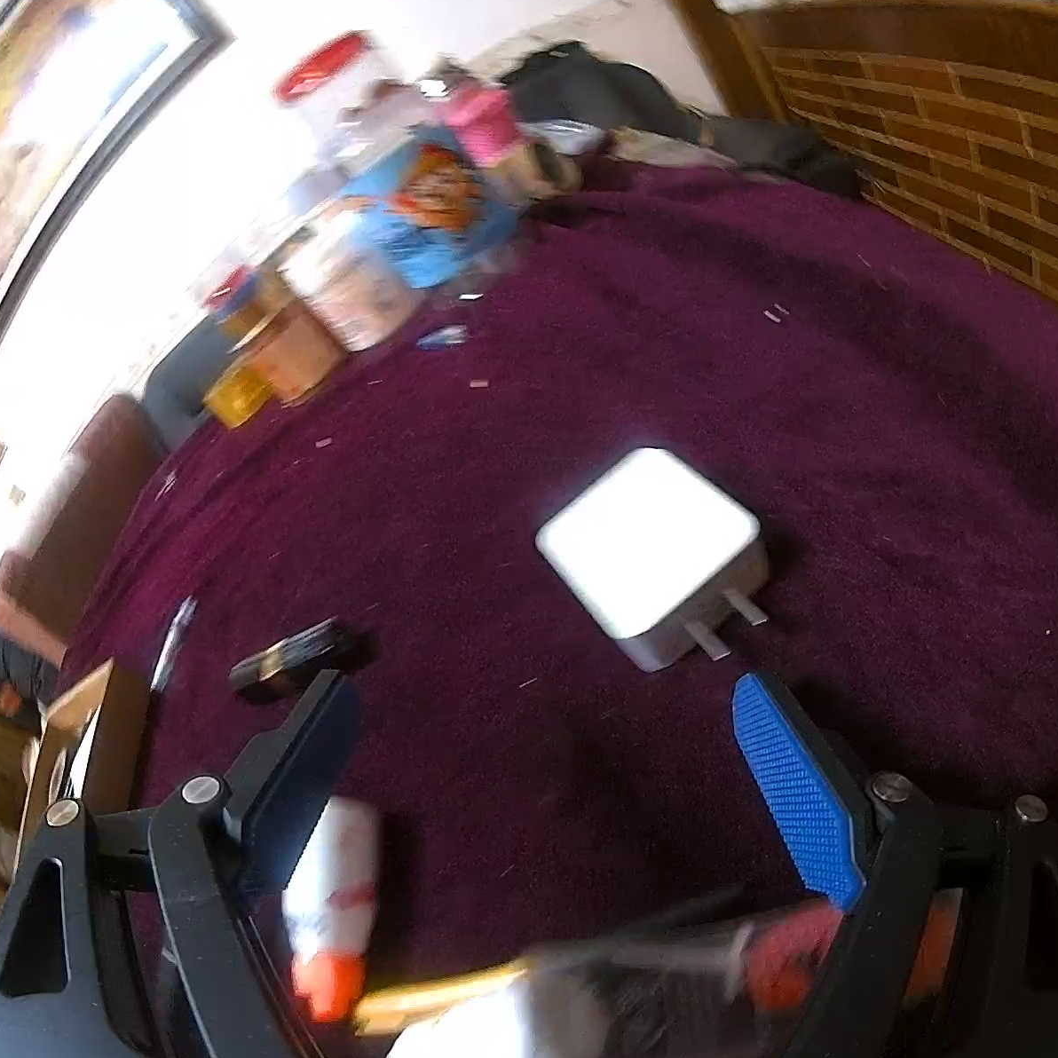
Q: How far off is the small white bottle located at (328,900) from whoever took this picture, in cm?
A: 12.7 centimeters.
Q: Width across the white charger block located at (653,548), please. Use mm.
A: 48 millimeters.
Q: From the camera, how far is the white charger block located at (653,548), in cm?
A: 14.3 centimeters.
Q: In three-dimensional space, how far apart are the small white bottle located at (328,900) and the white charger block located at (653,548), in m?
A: 0.143 meters.
